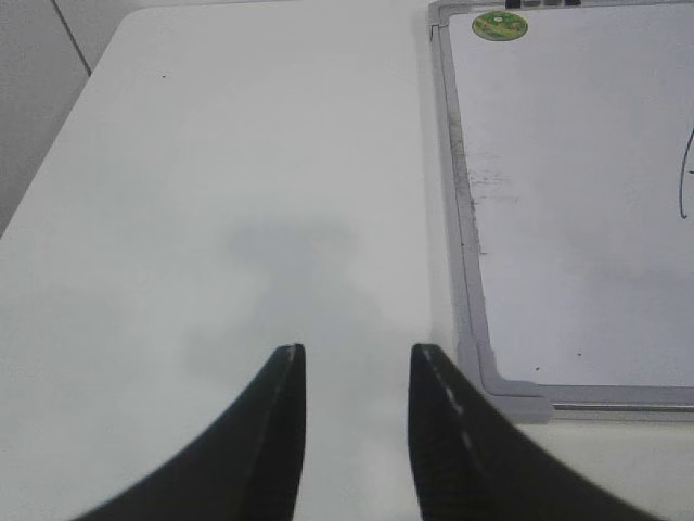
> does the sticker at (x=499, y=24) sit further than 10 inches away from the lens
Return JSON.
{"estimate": true}
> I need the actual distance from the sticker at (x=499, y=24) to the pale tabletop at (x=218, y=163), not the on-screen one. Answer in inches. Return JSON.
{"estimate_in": 12.7}
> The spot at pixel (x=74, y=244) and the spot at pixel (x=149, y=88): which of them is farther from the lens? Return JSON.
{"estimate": "spot at pixel (x=149, y=88)"}
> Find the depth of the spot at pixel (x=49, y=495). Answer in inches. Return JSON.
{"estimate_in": 11.9}
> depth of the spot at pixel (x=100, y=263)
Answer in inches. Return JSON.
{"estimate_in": 16.0}
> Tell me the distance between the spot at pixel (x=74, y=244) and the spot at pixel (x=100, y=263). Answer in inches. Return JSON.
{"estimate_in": 1.3}
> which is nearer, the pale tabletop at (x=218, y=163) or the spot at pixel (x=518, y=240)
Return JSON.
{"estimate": "spot at pixel (x=518, y=240)"}
